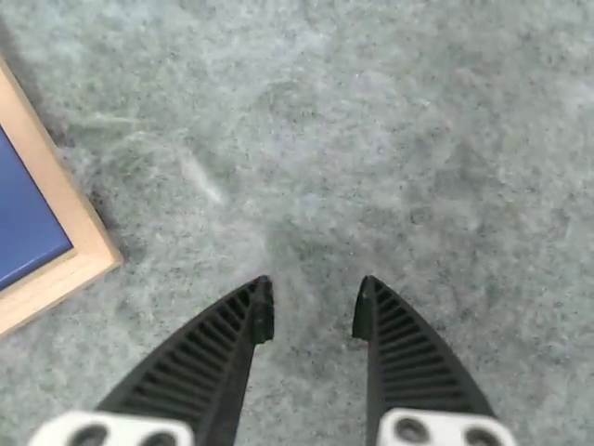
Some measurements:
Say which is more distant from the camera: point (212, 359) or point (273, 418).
point (273, 418)
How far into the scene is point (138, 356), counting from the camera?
around 15.0 cm
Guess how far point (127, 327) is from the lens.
around 15.0 cm
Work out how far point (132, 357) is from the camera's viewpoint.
around 15.0 cm
